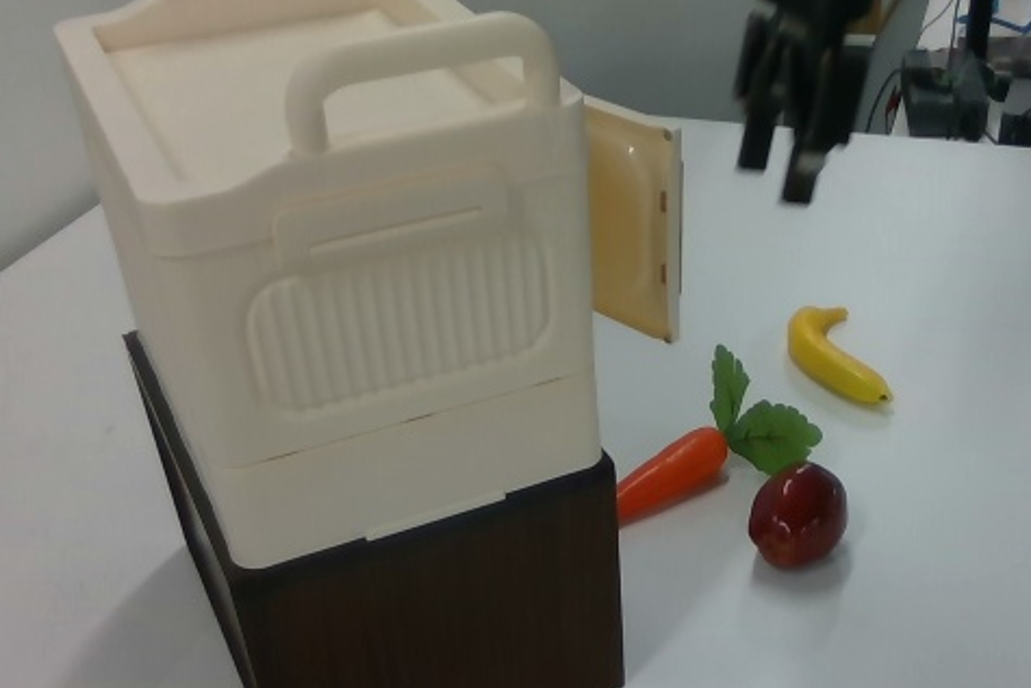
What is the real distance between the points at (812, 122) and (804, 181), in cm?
4.3
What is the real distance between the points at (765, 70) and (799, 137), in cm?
7.2
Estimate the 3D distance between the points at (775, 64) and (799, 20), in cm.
3.8
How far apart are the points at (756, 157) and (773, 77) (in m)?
0.07
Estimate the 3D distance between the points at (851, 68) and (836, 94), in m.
0.02
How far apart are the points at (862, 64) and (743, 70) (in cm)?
13.6
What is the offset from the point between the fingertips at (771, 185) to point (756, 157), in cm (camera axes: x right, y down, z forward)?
-0.8, -2.6, 2.7
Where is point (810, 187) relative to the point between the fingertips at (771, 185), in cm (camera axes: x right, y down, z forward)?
2.0, 1.2, -4.7
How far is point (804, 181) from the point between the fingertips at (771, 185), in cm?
5.3
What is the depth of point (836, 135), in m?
0.84
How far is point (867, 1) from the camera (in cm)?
83.7
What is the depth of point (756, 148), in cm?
93.6
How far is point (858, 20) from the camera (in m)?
0.85
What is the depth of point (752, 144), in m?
0.93
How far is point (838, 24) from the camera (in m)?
0.83
